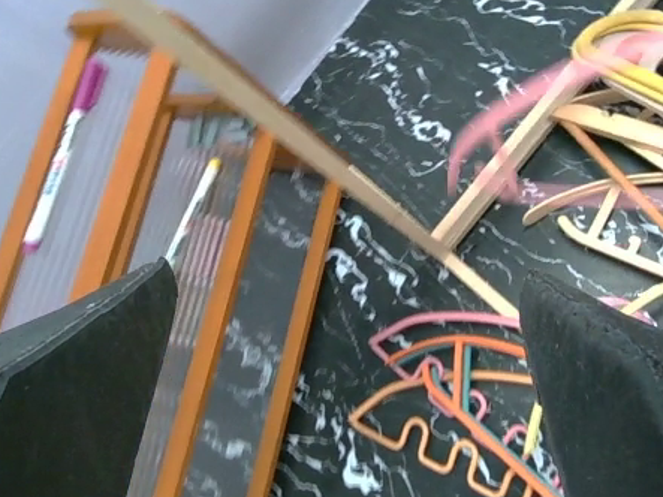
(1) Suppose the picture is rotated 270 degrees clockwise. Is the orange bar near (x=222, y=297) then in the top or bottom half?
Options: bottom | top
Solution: bottom
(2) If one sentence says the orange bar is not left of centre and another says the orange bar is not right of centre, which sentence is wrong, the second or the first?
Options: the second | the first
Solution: the first
